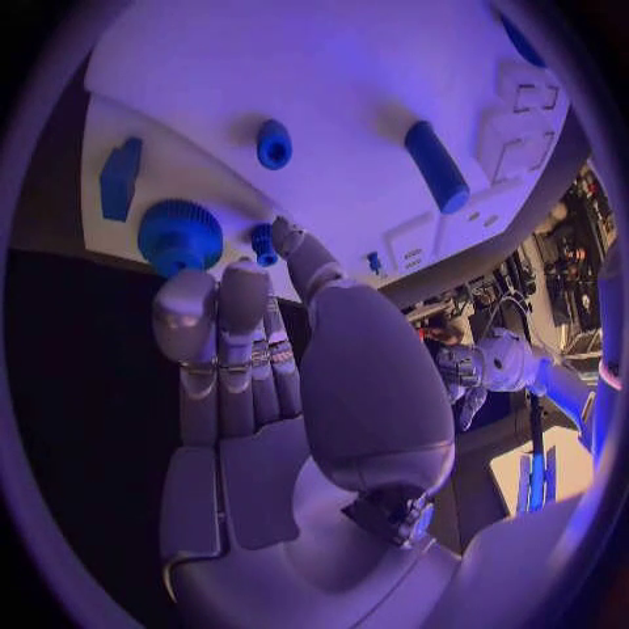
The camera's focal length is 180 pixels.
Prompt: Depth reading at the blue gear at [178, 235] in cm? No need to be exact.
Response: Roughly 8 cm.

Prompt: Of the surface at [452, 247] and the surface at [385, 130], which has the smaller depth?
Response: The surface at [385, 130].

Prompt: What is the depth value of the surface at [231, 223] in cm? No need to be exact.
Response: Roughly 11 cm.

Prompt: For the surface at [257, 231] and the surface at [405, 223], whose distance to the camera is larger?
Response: The surface at [405, 223].

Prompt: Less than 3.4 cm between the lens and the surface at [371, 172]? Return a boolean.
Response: False

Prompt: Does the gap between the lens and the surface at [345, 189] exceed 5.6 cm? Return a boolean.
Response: True

